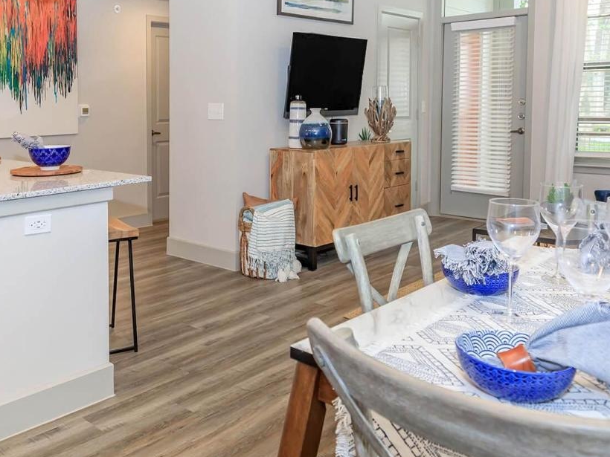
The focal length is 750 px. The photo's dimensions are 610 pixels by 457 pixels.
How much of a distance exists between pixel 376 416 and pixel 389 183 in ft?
16.2

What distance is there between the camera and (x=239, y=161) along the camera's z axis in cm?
526

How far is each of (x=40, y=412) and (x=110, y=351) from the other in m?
0.81

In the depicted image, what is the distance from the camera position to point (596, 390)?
1.16 metres

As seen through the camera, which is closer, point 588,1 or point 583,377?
point 583,377

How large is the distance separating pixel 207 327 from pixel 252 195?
162cm

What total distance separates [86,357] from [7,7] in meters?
3.98

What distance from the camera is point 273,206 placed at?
5.07m

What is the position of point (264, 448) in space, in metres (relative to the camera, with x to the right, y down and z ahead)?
(-0.14, 0.75, 2.56)

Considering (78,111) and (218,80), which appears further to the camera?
(78,111)

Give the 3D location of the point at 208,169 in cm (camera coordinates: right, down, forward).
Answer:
(-70, -43, 541)

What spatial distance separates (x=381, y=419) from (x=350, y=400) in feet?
1.08

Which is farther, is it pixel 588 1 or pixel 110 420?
pixel 588 1

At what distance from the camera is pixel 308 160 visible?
5237 mm

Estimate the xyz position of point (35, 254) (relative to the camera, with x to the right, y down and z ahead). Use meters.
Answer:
(-0.97, 0.09, 2.65)

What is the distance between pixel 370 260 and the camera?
5.65 metres

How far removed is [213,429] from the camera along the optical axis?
2.70 metres

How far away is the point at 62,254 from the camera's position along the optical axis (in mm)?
2751

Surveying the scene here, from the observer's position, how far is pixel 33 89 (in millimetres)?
6060

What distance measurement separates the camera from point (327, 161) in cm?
534

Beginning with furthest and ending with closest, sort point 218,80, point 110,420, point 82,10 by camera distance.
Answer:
point 82,10 → point 218,80 → point 110,420

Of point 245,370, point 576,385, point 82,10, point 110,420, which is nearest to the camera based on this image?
point 576,385

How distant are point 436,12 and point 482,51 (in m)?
0.62
